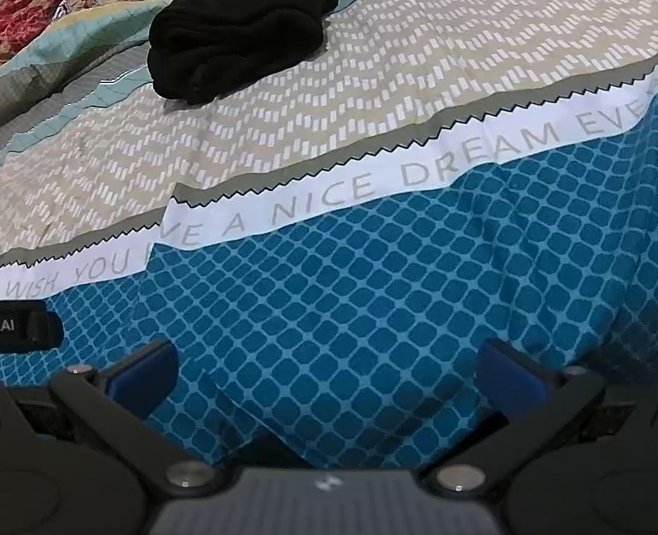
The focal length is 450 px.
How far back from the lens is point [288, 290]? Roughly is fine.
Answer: 21 cm from the camera.
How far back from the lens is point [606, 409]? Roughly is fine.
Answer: 7 cm from the camera.
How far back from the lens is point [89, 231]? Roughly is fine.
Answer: 33 cm from the camera.
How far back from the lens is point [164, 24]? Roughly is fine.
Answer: 38 cm from the camera.
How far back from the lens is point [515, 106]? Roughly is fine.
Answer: 24 cm from the camera.
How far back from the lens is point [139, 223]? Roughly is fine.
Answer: 32 cm from the camera.
